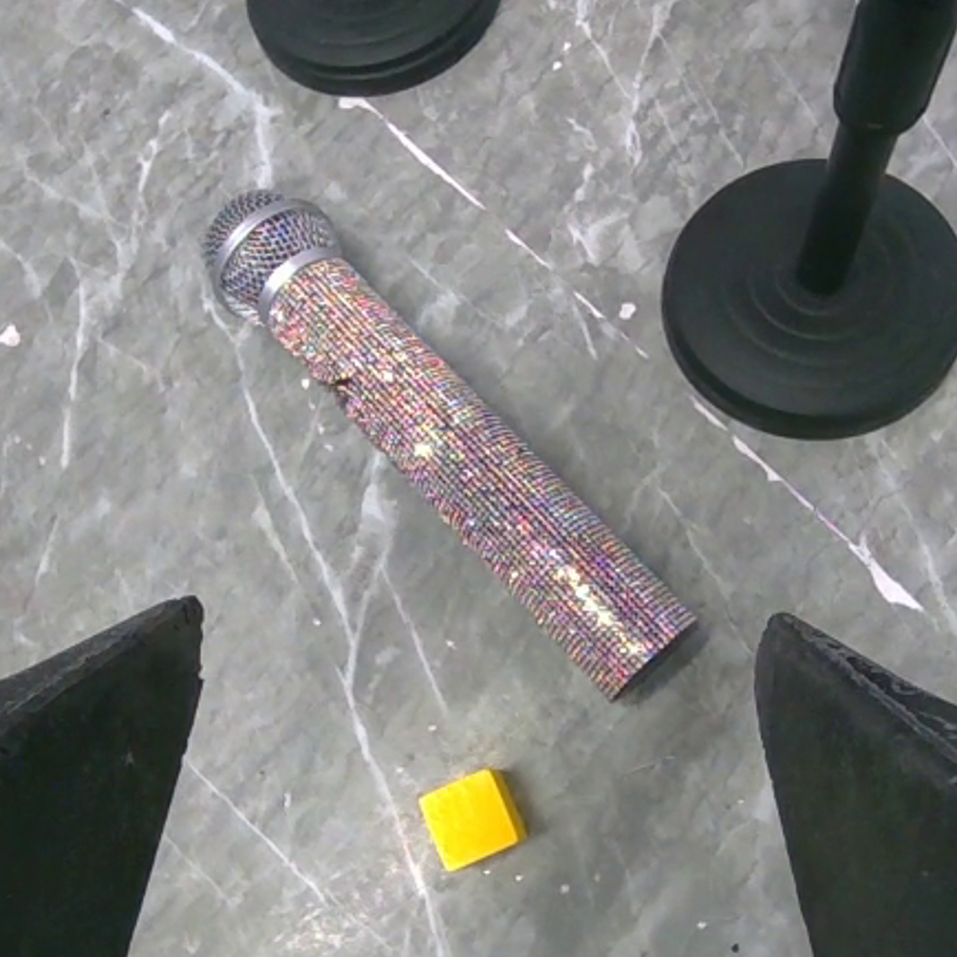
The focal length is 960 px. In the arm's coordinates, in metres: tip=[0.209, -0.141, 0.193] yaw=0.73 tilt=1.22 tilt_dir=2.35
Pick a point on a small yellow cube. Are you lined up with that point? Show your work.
Small yellow cube: pixel (468, 821)
Where the gripper would land, going straight down: (566, 742)
Error right in the image: about -0.028 m
Error up in the image: about -0.027 m
Image right, in the arm's axes = (cos(yaw), sin(yaw)) = (cos(0.73), sin(0.73)) = (0.745, 0.667)
Image up, in the arm's axes = (-sin(yaw), cos(yaw)) = (-0.667, 0.745)
Move = error right * image right + error up * image up = -0.028 * (0.745, 0.667) + (-0.027) * (-0.667, 0.745) = (-0.003, -0.039) m
Target = tip + move = (0.209, -0.141) + (-0.003, -0.039) = (0.206, -0.180) m
Distance to move = sqrt((-0.003)^2 + (-0.039)^2) = 0.039 m
Lined up (within 0.02 m)? 0.039 >= 0.02, so no
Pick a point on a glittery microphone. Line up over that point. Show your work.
Glittery microphone: pixel (455, 446)
Where the gripper would land, going straight down: (566, 742)
Error right in the image: about -0.033 m
Error up in the image: about 0.092 m
Image right, in the arm's axes = (cos(yaw), sin(yaw)) = (cos(0.73), sin(0.73)) = (0.745, 0.667)
Image up, in the arm's axes = (-sin(yaw), cos(yaw)) = (-0.667, 0.745)
Move = error right * image right + error up * image up = -0.033 * (0.745, 0.667) + 0.092 * (-0.667, 0.745) = (-0.086, 0.047) m
Target = tip + move = (0.209, -0.141) + (-0.086, 0.047) = (0.123, -0.094) m
Distance to move = sqrt((-0.086)^2 + 0.047^2) = 0.098 m
Lined up before the move (within 0.02 m)? 0.098 >= 0.02, so no
